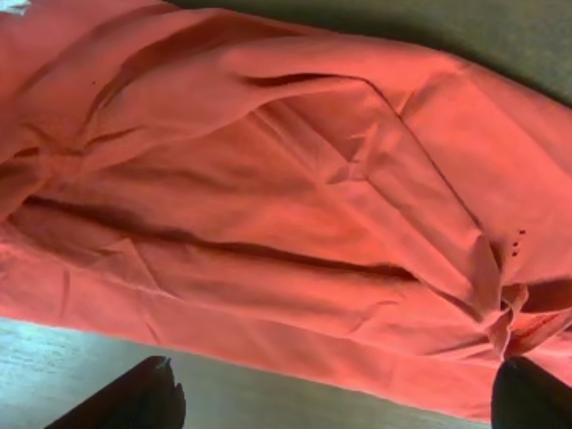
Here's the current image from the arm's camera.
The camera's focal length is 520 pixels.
Looking at this photo, what's the depth of the point at <153, 148>?
Answer:
366 millimeters
Compute the depth of the point at <183, 137> in camera coordinates.
Answer:
356 millimeters
I'd like the distance from the camera to the point at <415, 51>.
Answer:
288 millimeters
Quick one: how much further out is the point at <8, 350> than the point at <91, 83>?
Answer:
83 millimeters
